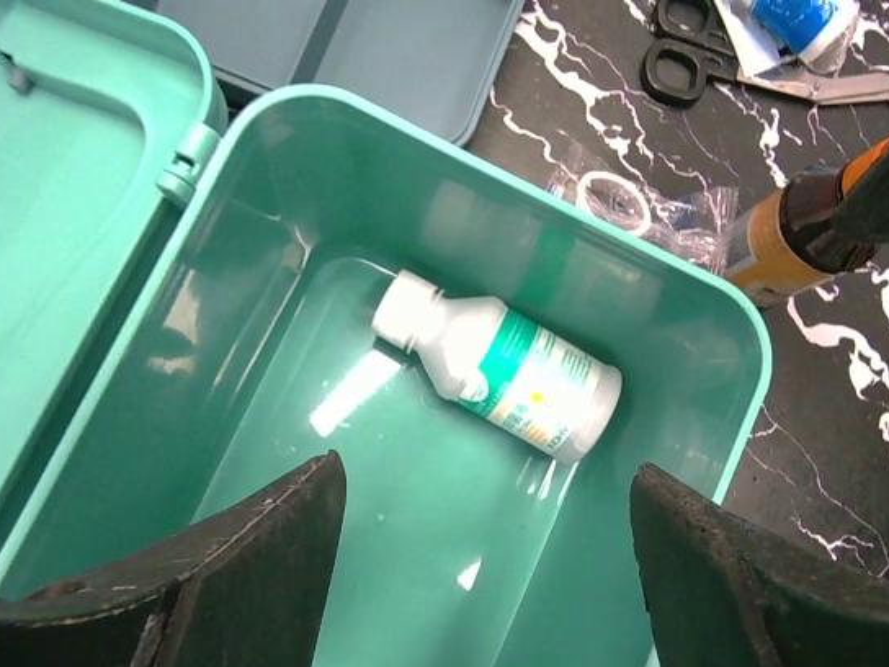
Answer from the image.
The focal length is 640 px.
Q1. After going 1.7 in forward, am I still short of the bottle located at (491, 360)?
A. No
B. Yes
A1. B.

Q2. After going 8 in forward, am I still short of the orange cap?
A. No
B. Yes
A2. A.

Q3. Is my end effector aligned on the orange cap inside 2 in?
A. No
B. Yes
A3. A.

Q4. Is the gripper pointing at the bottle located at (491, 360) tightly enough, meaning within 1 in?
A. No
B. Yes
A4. A.

